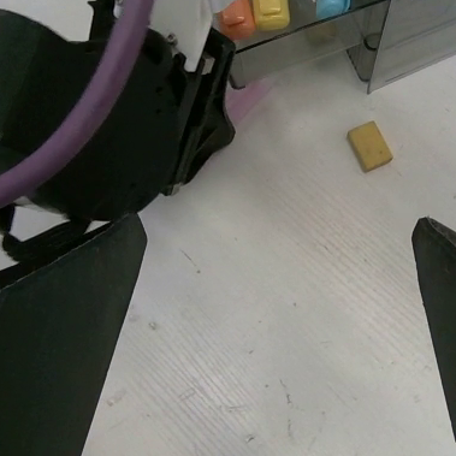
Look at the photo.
[INFO] the small yellow eraser at 369,146 L/R of the jaws: right
[INFO] remaining stroke from the jaw tips to the small yellow eraser at 369,146: 155 mm
